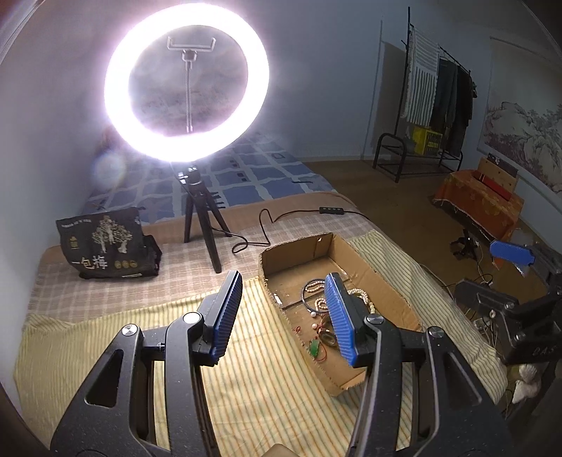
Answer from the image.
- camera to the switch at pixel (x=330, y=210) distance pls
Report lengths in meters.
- approx. 0.602 m
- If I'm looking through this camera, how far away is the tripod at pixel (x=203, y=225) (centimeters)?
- approx. 39.0 cm
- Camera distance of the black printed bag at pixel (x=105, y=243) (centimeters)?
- approx. 31.6 cm
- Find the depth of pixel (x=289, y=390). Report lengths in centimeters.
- approx. 23.2 cm
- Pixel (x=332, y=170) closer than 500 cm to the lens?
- yes
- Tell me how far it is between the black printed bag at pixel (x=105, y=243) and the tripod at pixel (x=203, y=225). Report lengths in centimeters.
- approx. 21.1 cm
